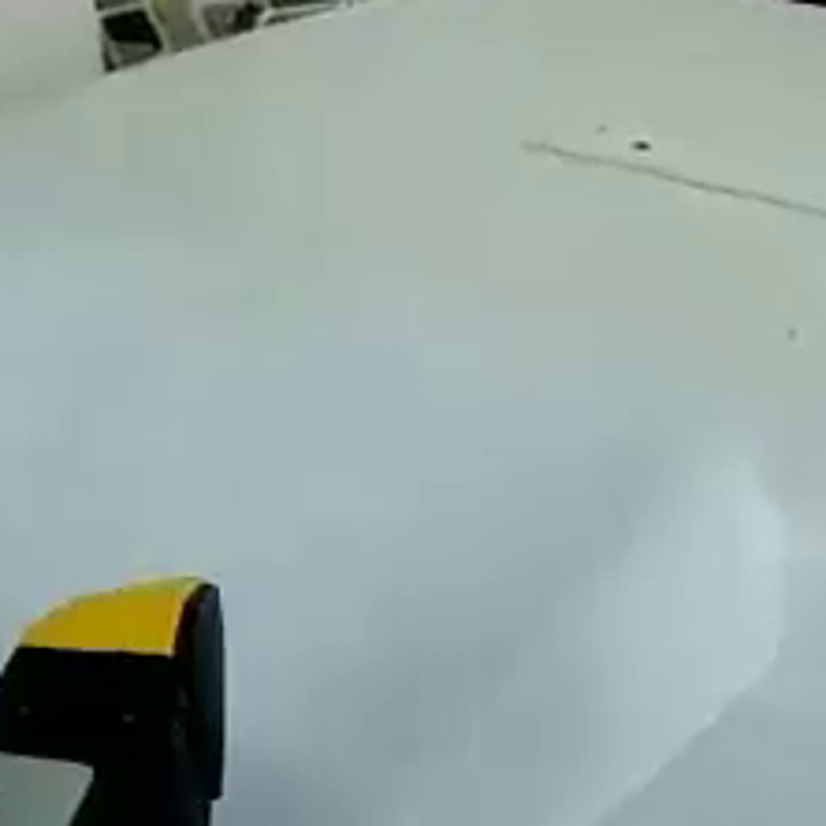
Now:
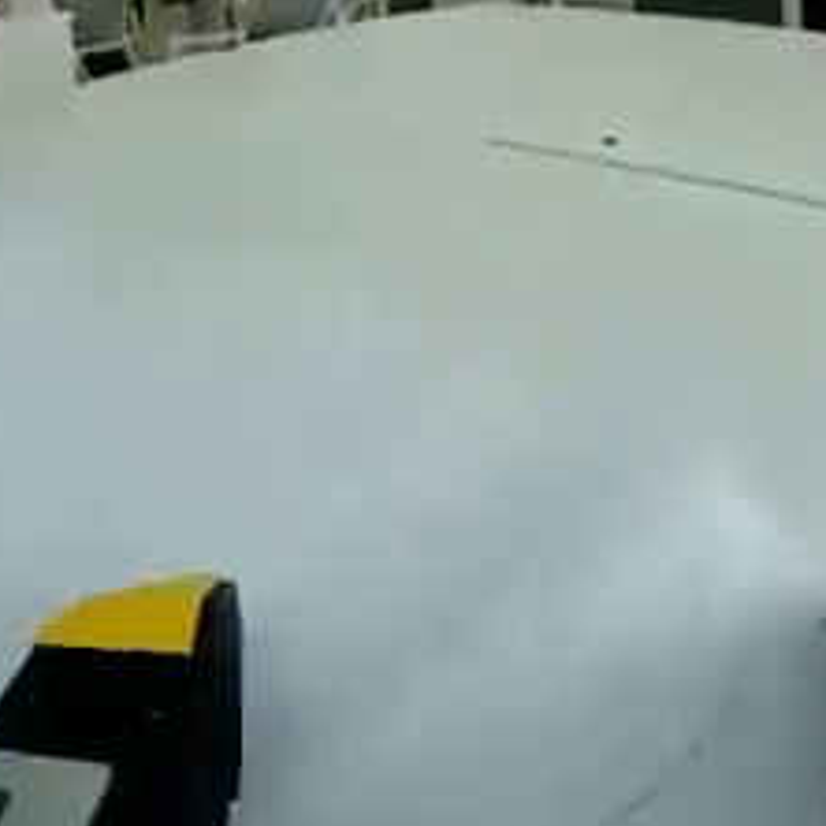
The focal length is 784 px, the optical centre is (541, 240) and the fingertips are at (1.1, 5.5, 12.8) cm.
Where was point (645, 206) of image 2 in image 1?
[663, 213]
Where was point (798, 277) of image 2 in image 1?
[817, 295]
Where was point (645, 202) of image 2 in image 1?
[663, 210]
